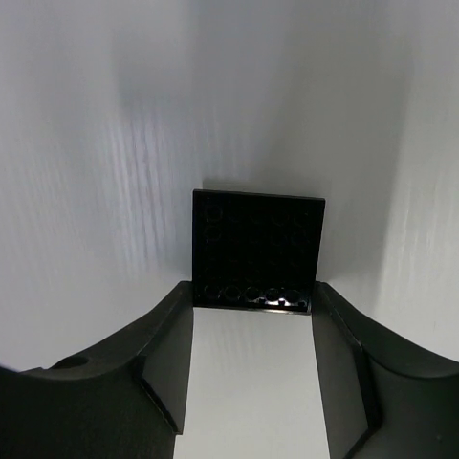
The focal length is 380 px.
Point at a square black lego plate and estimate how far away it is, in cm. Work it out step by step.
Location: (255, 241)
Edge pixels: (192, 247), (317, 256)
Size in pixels = sqrt((317 - 192)^2 + (256 - 247)^2) = 125 px
Physical size: about 4.8 cm
Depth = focal length * physical size / size in pixels = 380 * 4.8 / 125 = 14.6 cm
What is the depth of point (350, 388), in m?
0.08
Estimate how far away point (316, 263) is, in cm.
14.4
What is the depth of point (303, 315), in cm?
15.2
